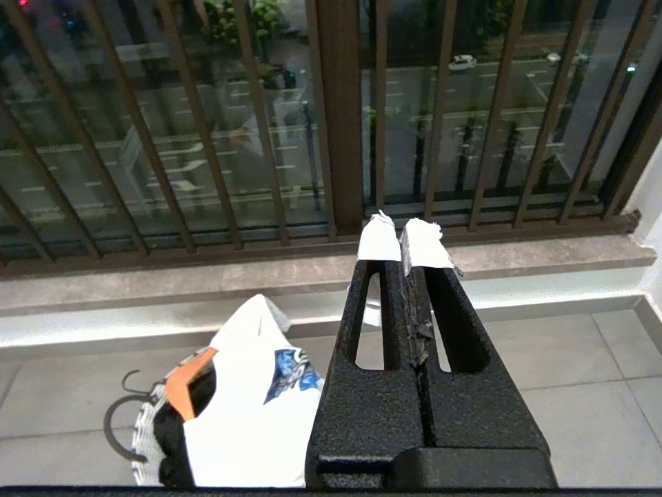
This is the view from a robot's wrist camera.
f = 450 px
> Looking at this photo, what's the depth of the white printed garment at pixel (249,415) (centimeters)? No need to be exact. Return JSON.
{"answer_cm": 93}
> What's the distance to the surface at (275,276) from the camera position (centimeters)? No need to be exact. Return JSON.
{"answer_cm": 127}
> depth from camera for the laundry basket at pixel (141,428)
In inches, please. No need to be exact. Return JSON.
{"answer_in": 38}
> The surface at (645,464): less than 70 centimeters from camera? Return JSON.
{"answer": false}
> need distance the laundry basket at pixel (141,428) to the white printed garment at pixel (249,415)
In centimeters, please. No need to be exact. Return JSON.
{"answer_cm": 24}
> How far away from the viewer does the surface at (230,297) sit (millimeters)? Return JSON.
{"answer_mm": 1273}
